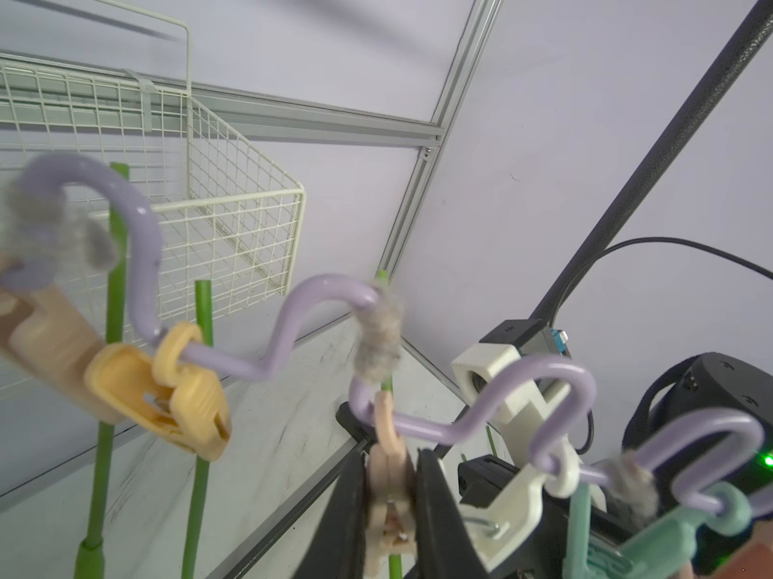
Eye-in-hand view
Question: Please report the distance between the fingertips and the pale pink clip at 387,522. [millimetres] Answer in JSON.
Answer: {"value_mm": 13}

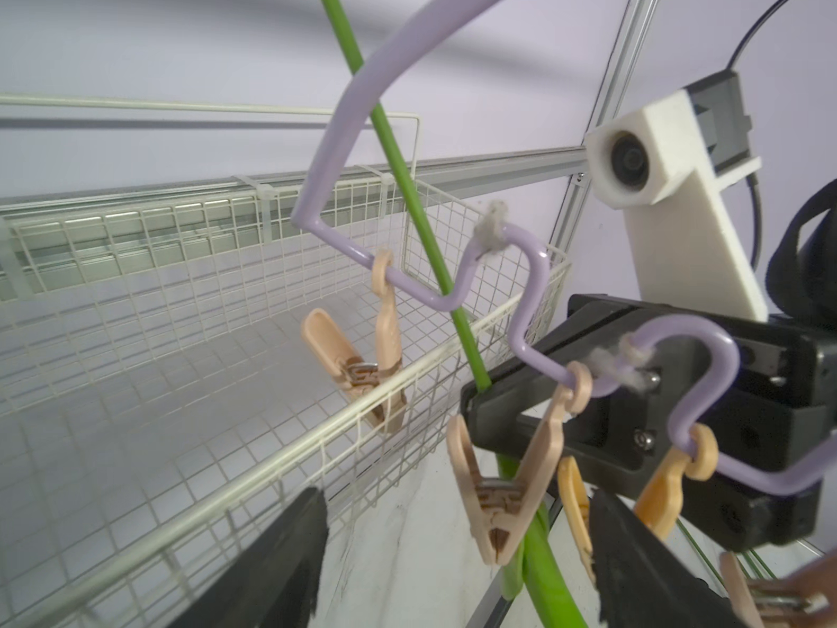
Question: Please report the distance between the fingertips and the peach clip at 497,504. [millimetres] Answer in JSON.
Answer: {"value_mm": 27}

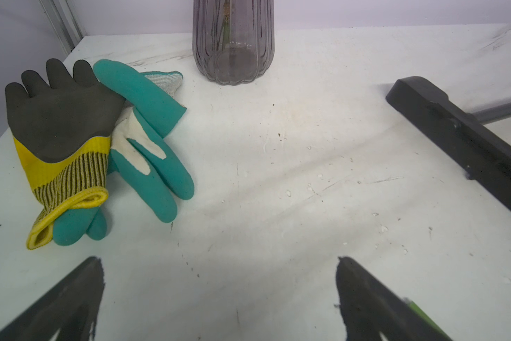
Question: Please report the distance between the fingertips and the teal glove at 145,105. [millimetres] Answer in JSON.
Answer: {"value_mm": 156}

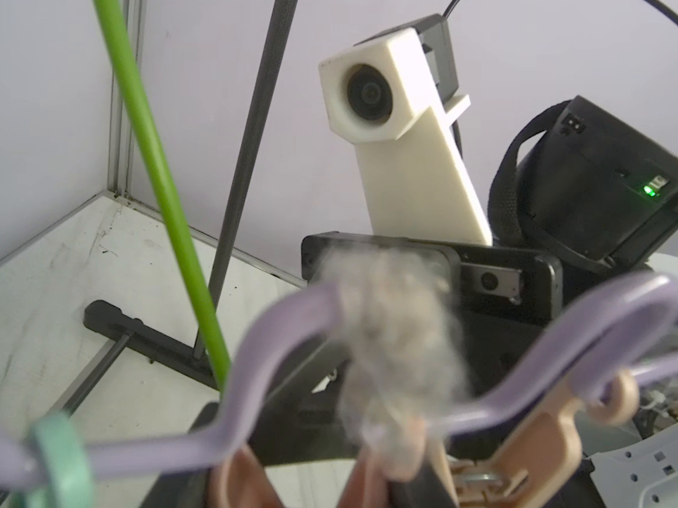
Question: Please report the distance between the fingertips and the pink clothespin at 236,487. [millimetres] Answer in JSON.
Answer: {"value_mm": 22}

